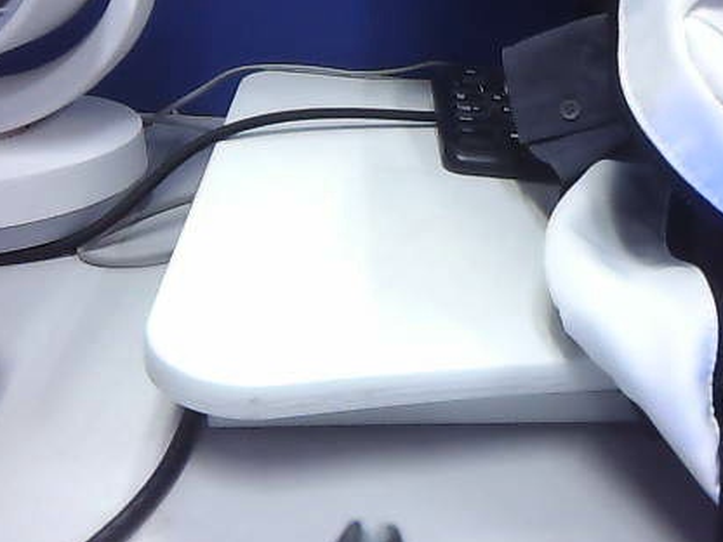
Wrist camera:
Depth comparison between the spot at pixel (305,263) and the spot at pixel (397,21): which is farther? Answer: the spot at pixel (397,21)
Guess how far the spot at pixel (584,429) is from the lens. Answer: 37.5 cm
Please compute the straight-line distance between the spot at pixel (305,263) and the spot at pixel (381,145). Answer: 17.6 cm
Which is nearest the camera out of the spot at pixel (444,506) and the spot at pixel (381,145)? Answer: the spot at pixel (444,506)
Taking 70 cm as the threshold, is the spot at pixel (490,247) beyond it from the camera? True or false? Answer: false
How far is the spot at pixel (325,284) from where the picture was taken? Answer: 38.4 cm
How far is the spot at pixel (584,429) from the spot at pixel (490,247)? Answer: 10.6 cm
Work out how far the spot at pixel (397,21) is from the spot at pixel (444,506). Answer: 48.9 cm
